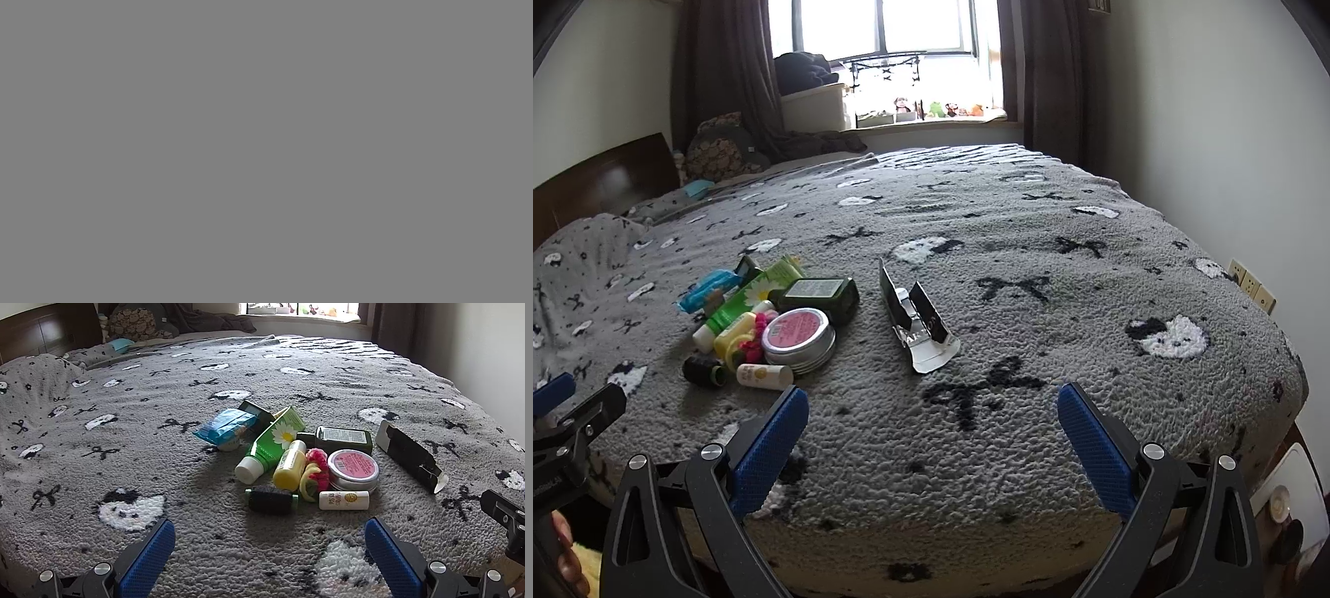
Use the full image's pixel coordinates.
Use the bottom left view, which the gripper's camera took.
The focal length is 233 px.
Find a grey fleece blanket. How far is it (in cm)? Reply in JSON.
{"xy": [158, 407], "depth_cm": 46.5}
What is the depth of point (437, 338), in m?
1.326
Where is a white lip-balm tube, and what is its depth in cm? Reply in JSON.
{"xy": [342, 500], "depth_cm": 23.0}
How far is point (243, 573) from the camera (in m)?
0.183
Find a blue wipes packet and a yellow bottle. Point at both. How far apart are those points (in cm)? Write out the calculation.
Blue wipes packet: at (226, 429), depth ≈ 30.0 cm
Yellow bottle: at (290, 466), depth ≈ 26.0 cm
Difference in the image plane ≈ 9.2 cm
Depth difference = 30.0 - 26.0 = 4.0 cm
Total distance = sqrt(difference in the image plane^2 + depth difference^2) = sqrt(9.2^2 + 4.0^2) = 10.0 cm
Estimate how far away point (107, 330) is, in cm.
122.2
